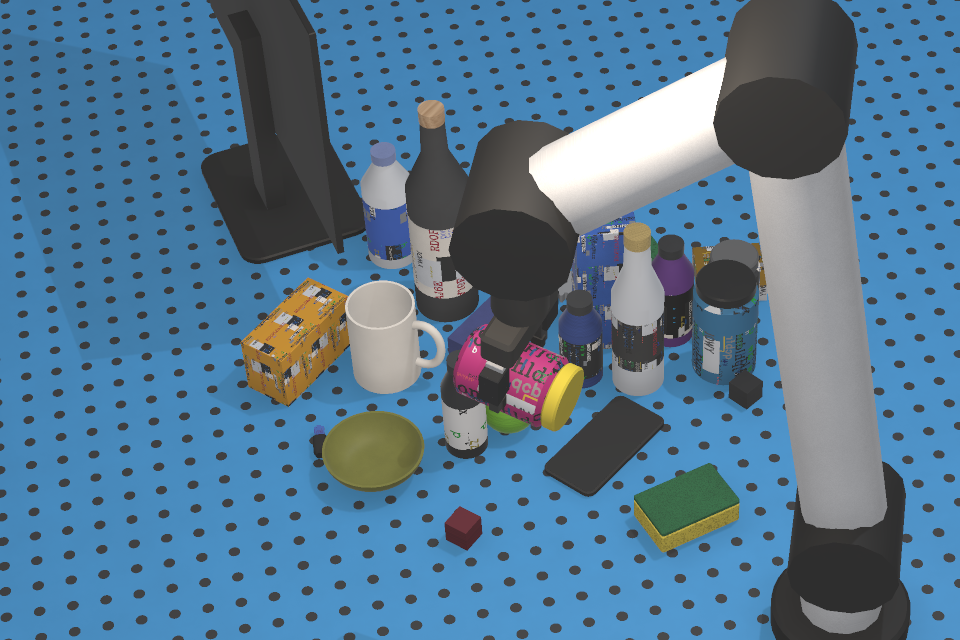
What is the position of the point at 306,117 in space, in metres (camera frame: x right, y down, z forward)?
(-0.196, -0.229, 2.609)

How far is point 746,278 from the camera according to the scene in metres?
2.591

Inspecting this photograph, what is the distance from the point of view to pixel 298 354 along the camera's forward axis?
2.652m

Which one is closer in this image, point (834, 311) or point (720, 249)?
point (834, 311)

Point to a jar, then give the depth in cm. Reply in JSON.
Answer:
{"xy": [530, 383], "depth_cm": 220.4}

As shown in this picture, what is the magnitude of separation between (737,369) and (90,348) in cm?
77.3

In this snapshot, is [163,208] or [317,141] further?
[163,208]

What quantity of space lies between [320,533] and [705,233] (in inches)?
25.50

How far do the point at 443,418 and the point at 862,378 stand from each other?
608 mm

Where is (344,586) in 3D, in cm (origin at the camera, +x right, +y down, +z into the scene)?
(-14.6, 28.8, 248.8)

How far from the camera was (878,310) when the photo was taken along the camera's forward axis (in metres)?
2.741

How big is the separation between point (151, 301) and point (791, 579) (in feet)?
3.047

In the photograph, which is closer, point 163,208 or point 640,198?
point 640,198

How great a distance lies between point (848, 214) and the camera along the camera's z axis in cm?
200.2

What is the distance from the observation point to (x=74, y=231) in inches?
114.80

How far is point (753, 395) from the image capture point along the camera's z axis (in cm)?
263.4

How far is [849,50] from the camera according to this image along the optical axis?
6.285ft

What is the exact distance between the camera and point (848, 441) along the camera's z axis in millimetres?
2168
